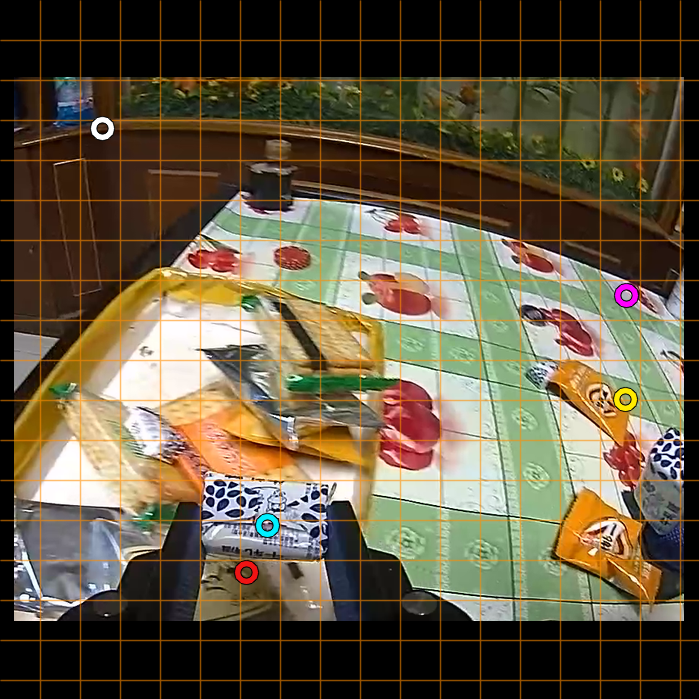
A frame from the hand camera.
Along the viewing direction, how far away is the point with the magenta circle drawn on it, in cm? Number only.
63.0
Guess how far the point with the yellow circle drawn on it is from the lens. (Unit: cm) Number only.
41.4
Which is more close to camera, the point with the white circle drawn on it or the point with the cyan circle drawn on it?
point with the cyan circle drawn on it
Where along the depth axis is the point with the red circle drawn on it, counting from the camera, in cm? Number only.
17.9
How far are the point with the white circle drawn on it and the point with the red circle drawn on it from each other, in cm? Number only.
138.7
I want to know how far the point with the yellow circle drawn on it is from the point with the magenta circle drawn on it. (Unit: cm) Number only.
29.4
